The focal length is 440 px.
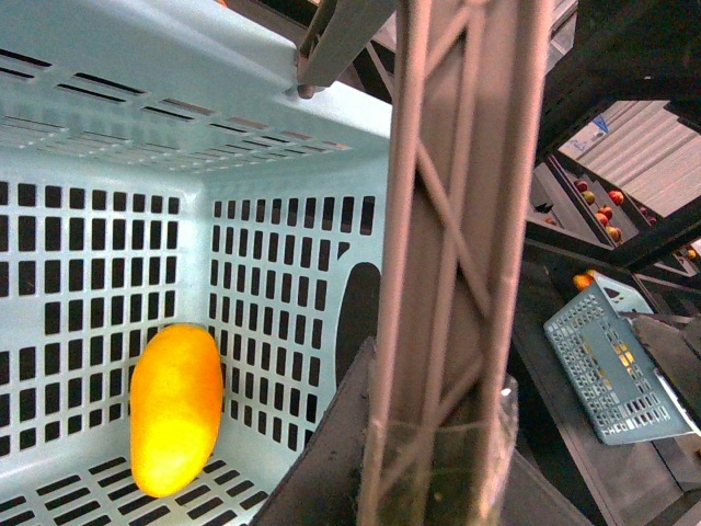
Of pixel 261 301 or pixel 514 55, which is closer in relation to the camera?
pixel 514 55

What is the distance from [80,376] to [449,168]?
12.35 inches

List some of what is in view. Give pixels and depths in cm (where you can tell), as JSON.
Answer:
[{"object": "basket wall", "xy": [111, 121], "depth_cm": 18.1}, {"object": "small grey-blue basket", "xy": [613, 366]}, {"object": "mango", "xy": [176, 408], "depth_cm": 28.9}]

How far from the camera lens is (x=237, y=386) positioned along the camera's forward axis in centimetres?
33.0

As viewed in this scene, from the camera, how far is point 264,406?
314mm

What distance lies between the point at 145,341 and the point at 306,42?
26.3 cm

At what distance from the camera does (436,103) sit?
6.3 cm

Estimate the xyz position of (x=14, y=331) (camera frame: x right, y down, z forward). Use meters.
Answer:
(-0.203, 0.038, 0.261)

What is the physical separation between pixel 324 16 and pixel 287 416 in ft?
0.828

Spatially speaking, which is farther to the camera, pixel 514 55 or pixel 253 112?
pixel 253 112

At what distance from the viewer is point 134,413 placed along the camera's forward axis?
28.7 cm

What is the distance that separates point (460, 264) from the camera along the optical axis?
0.064 meters

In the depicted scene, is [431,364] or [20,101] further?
[20,101]

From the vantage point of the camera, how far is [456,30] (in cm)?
6.0

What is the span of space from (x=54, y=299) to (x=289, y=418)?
0.170 metres

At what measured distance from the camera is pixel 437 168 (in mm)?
63

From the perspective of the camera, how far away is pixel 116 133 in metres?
0.202

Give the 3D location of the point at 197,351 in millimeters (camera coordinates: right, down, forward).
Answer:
(-111, 60, 316)
